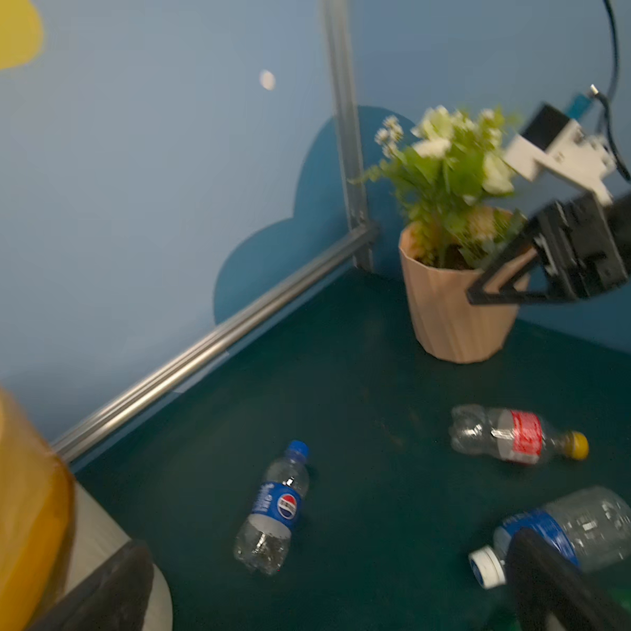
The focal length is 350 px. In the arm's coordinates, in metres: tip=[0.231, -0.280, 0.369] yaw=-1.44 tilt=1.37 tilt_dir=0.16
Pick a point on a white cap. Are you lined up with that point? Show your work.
White cap: at (486, 566)
Spot straight below the gripper: below the picture
Gap right in the picture ≈ 0.126 m
Gap up in the picture ≈ 0.108 m
Picture right, in the arm's axes = (cos(yaw), sin(yaw)) = (cos(-1.44), sin(-1.44)) = (0.130, -0.991)
Picture up, in the arm's axes = (-sin(yaw), cos(yaw)) = (0.991, 0.130)
Move = gap right · picture right + gap up · picture up = 0.126 · (0.130, -0.991) + 0.108 · (0.991, 0.130) = (0.123, -0.111) m
New position = tip + move = (0.231, -0.280) + (0.123, -0.111) = (0.354, -0.391) m
Distance to move = √(0.123² + (-0.111)²) = 0.166 m
Lined up (within 0.02 m)? 0.166 ≥ 0.02, so no
